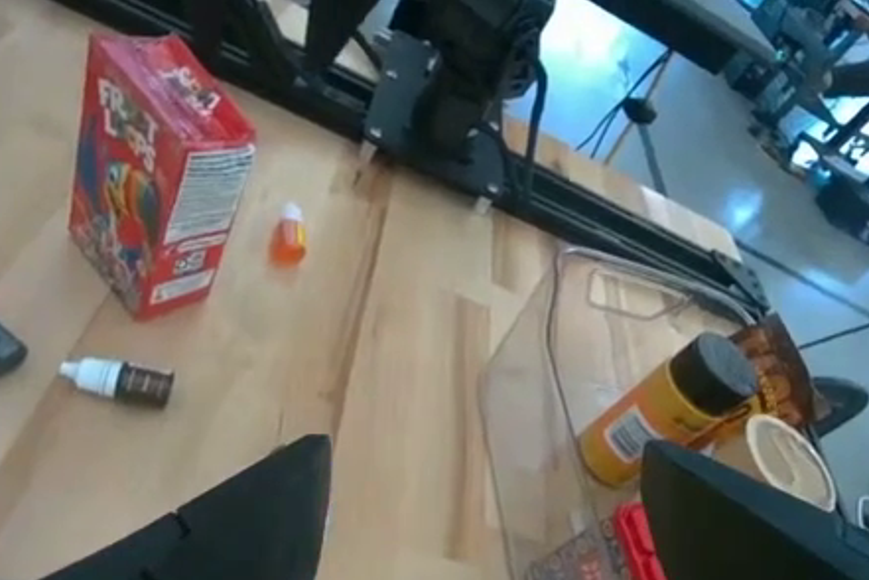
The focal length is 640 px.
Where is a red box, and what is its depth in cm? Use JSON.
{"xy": [164, 152], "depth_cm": 27.1}
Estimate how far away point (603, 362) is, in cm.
50.5
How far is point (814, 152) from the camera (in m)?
4.119
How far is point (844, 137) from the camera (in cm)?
417.6
